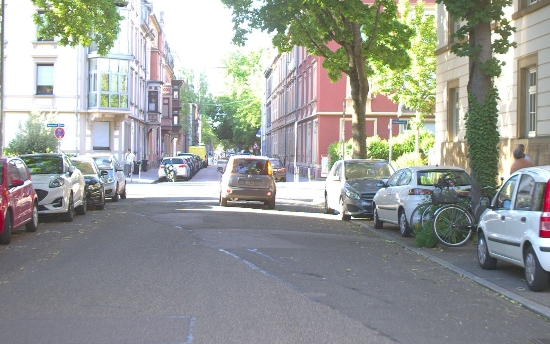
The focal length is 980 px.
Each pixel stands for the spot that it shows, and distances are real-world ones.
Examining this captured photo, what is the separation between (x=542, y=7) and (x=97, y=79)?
40690 millimetres

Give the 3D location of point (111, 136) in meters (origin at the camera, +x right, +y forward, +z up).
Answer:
(-10.10, 61.08, 2.01)

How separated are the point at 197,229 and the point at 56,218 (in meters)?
5.37

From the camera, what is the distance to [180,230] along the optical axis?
741 inches

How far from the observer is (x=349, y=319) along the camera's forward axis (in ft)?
30.5

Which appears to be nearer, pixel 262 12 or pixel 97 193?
pixel 97 193

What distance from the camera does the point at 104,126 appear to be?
60.7 m

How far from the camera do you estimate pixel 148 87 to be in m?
73.6

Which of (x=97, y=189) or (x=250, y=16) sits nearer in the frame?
(x=97, y=189)

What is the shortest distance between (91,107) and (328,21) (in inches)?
1215

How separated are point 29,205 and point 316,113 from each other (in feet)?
159

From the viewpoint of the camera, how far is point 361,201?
2487 centimetres

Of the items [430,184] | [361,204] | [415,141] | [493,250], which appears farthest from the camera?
[415,141]

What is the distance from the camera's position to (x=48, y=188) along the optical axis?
21.0 metres

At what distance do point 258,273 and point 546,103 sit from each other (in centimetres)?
1248

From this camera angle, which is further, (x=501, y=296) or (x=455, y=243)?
(x=455, y=243)

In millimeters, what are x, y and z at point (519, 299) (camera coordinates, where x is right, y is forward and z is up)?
(2880, 11475, -1524)

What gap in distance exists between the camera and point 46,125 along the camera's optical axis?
5246 cm

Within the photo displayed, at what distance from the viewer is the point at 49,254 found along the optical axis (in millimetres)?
14757

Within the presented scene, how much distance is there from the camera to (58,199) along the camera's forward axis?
2104cm

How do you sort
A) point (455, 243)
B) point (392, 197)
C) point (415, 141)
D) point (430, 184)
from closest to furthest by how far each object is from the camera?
point (455, 243) < point (430, 184) < point (392, 197) < point (415, 141)

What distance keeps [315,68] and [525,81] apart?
43494mm

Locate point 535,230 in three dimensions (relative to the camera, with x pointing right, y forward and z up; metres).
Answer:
(3.21, 12.02, -0.75)
